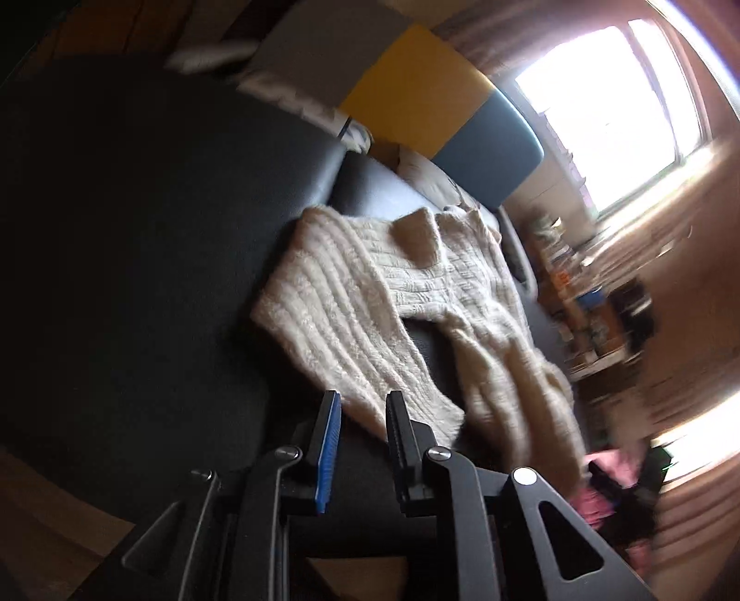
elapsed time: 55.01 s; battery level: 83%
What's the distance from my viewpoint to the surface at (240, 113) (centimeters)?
Approximately 31.1 centimetres.
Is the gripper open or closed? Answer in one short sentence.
The gripper is open.
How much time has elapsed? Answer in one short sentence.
The elapsed time is 55.01 s.
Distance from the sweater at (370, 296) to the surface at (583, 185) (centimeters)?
Approximately 178.6 centimetres.
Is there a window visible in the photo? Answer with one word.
Yes
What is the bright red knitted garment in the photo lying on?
The knitted garment is cream-coloured, not red, and it is lying on a black surface.
